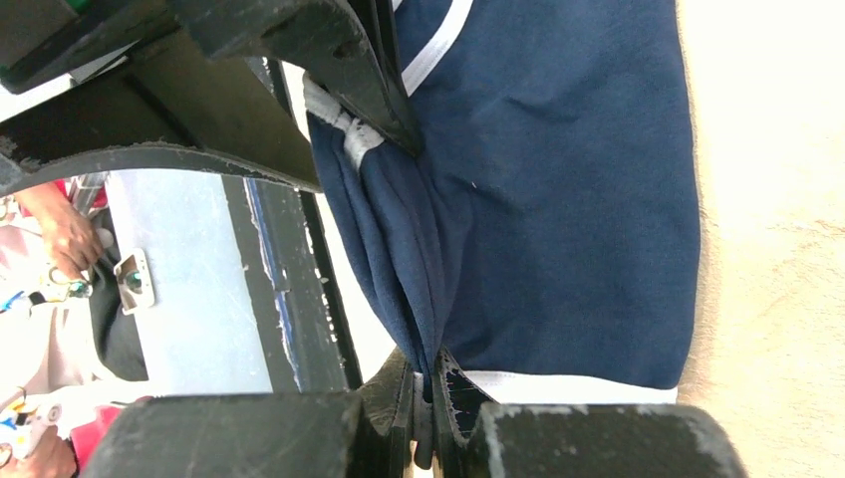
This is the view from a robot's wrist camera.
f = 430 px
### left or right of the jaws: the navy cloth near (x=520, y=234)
Right.

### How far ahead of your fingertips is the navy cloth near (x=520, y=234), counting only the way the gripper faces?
4.4 centimeters.

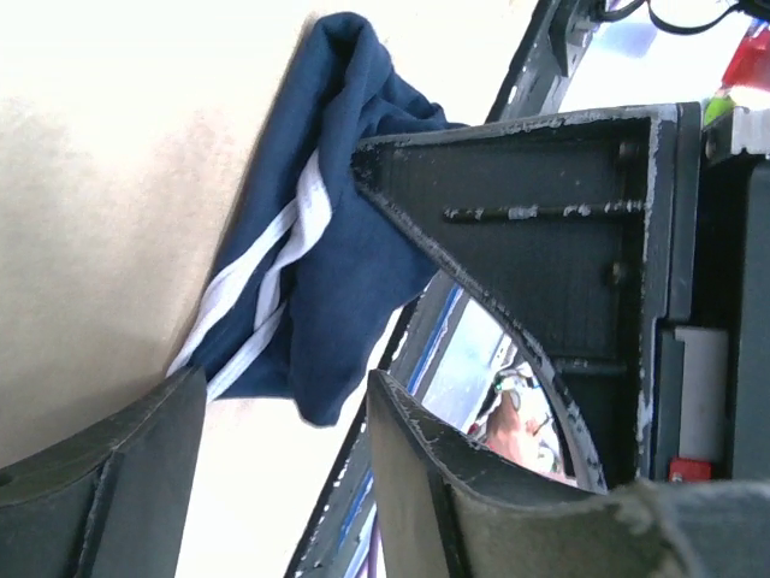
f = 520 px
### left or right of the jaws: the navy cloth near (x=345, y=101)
Right.

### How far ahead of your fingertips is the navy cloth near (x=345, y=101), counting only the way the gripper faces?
4.8 centimeters.

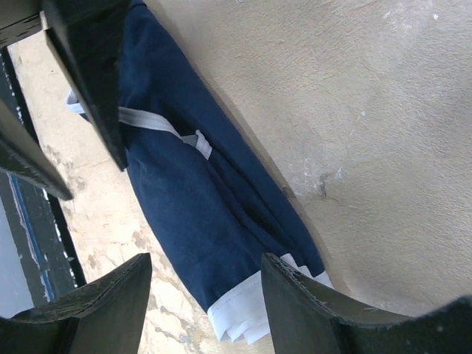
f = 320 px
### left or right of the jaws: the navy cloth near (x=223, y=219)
Right.

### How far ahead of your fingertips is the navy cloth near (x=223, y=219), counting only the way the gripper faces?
2.6 centimeters.

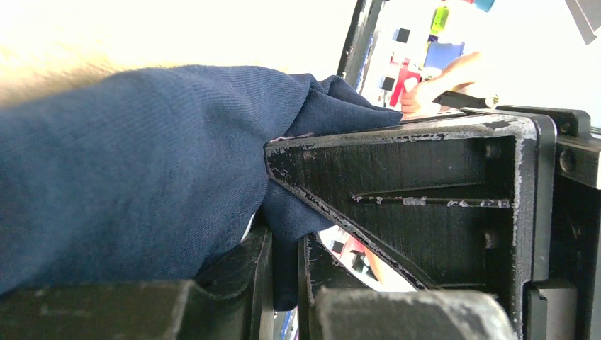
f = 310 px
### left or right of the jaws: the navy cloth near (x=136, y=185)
Left.

